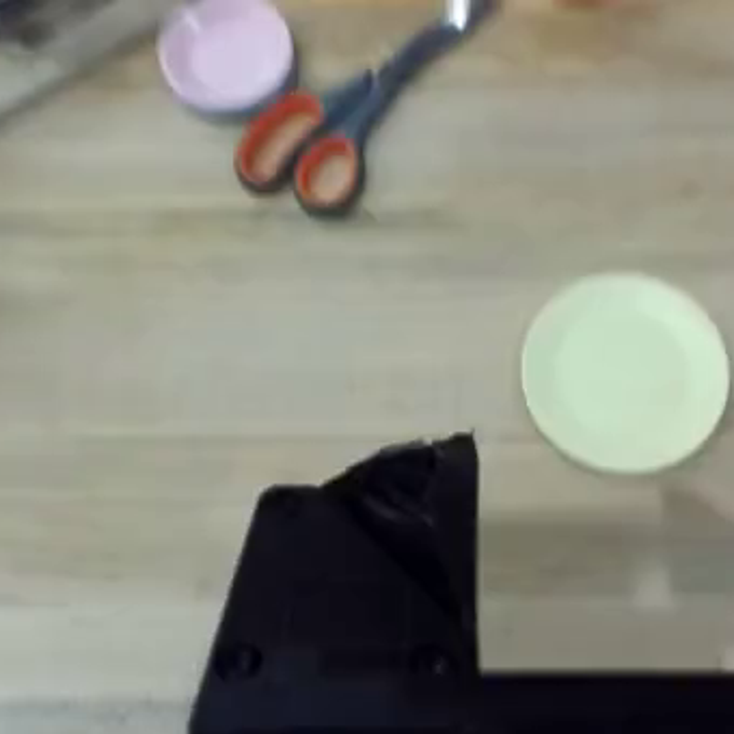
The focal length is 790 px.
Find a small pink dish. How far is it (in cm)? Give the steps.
Position in the image: (227, 55)
Opposite edges: (158, 61), (298, 61)
Size in the image = 298 - 158 = 140 px
Real size ≈ 8.4 cm
Depth = focal length * real size / size in the image = 790 * 8.4 / 140 = 47.4 cm
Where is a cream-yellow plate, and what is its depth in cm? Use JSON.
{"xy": [629, 374], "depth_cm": 44.2}
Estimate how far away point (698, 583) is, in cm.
41.7
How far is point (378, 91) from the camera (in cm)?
47.7
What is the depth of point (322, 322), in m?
0.451
